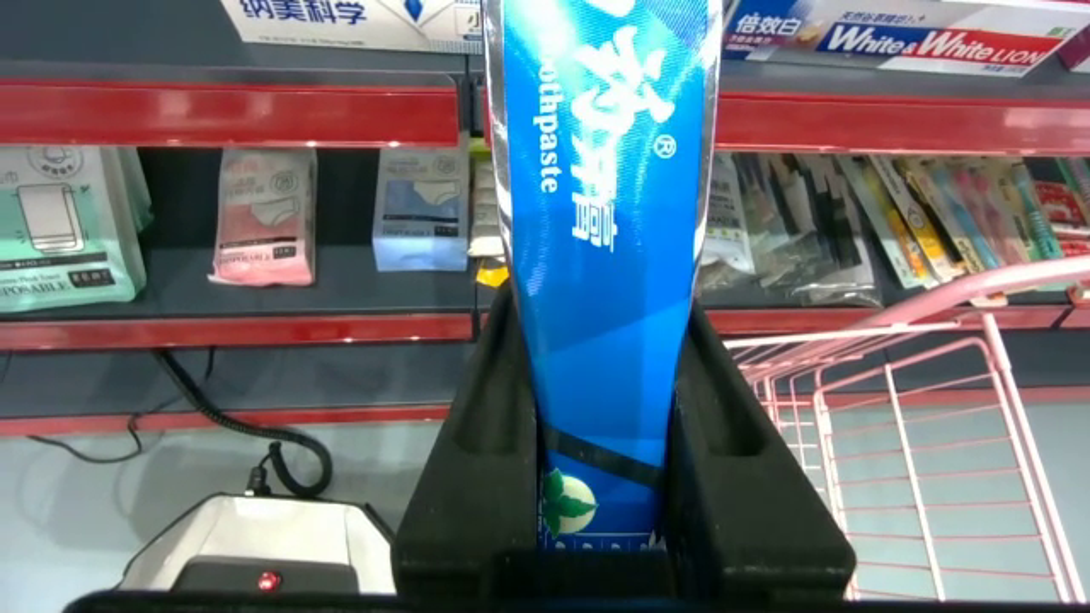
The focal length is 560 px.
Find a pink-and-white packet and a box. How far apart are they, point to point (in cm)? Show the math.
Pink-and-white packet: pixel (266, 176), depth ≈ 71.7 cm
Box: pixel (956, 36), depth ≈ 34.7 cm
Difference in the image plane ≈ 62.4 cm
Depth difference = 71.7 − 34.7 = 37.0 cm
Total distance = √(difference in the image plane² + depth difference²) = √(62.4² + 37.0²) = 72.5 cm
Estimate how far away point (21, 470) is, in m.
1.060
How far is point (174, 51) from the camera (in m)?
0.316
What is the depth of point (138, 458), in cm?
108.0
